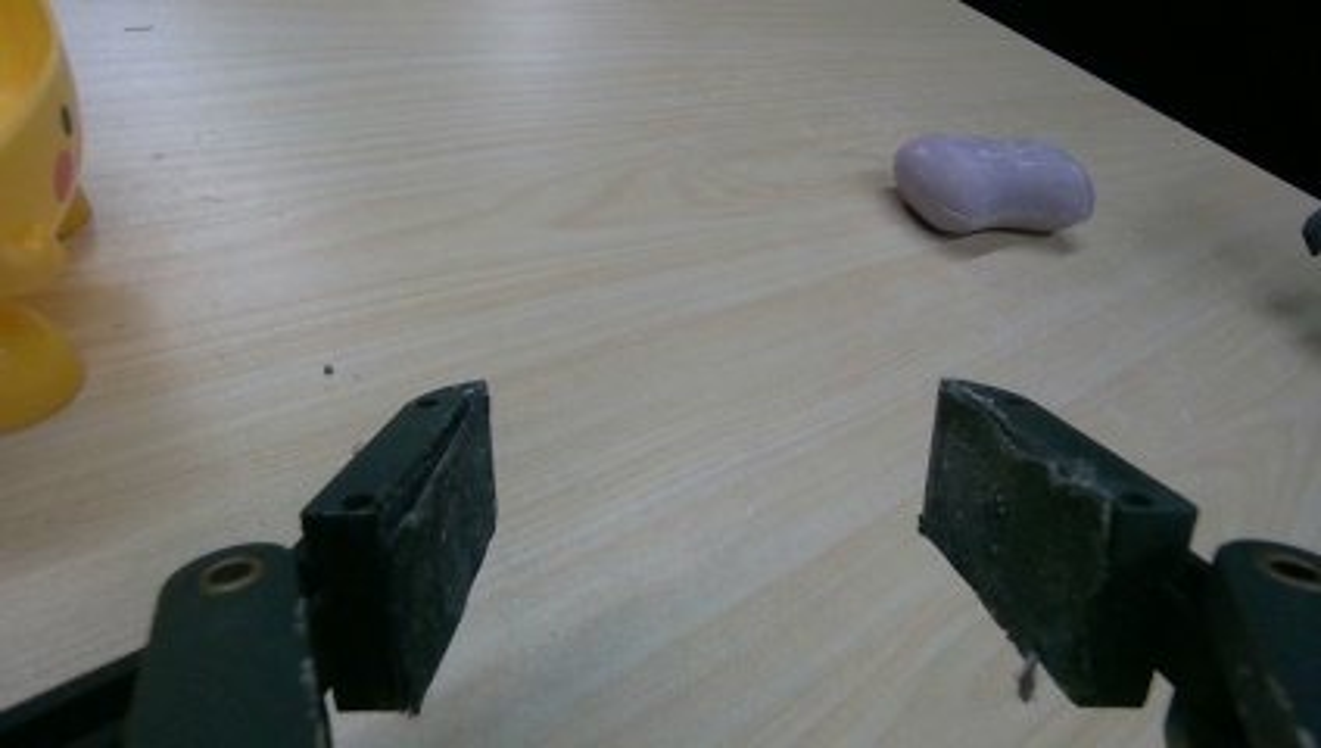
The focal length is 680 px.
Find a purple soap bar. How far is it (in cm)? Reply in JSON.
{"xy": [979, 182], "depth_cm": 27.9}
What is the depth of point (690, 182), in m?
0.271
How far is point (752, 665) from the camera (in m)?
0.141
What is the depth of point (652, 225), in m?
0.242
